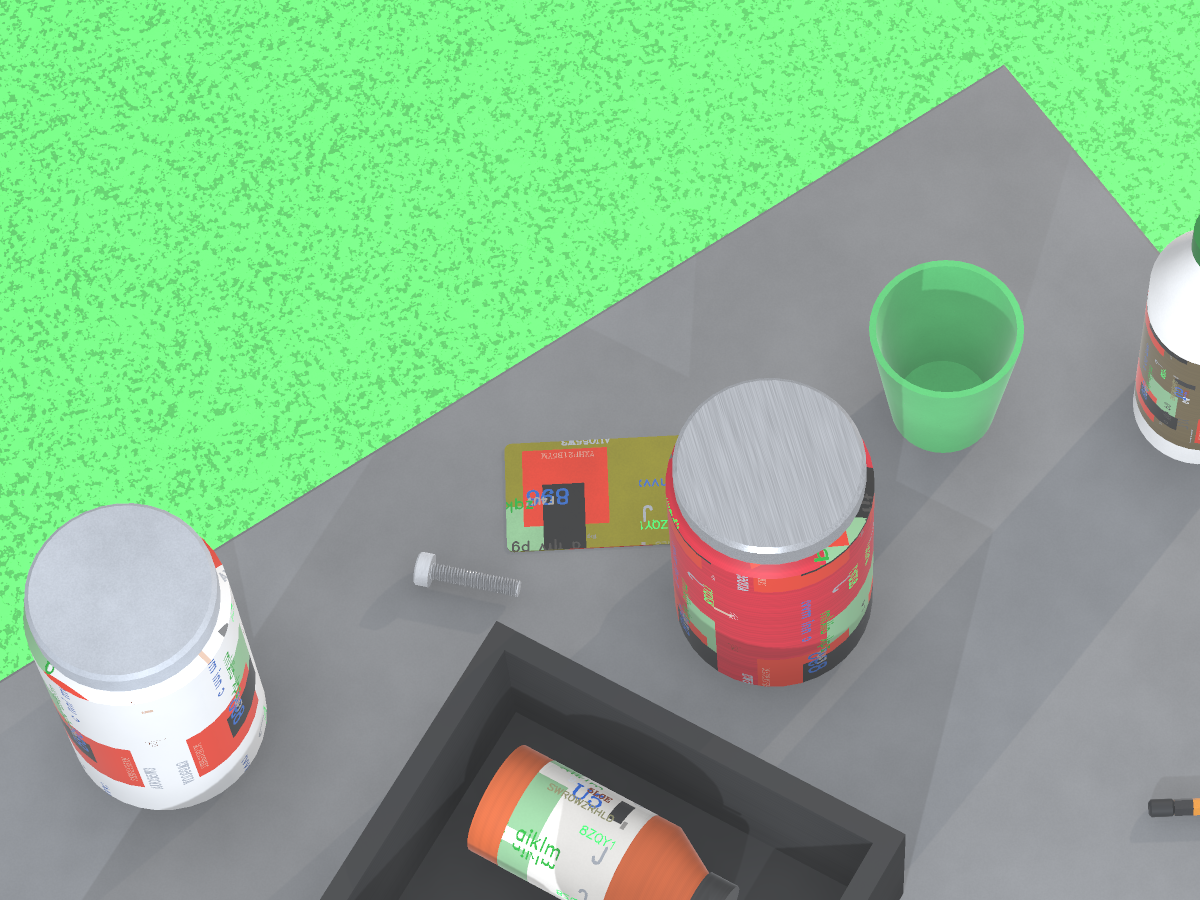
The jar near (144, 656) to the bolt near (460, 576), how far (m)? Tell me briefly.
Best guess: 0.2 meters.
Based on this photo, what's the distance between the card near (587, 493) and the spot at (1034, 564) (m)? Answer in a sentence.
I get 0.2 meters.
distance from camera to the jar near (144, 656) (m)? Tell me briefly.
Looks like 1.8 meters.
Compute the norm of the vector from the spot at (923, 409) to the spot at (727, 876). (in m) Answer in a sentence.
I'd say 0.2 meters.
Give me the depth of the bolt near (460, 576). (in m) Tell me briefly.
Roughly 1.9 meters.
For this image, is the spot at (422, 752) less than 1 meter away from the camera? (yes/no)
No
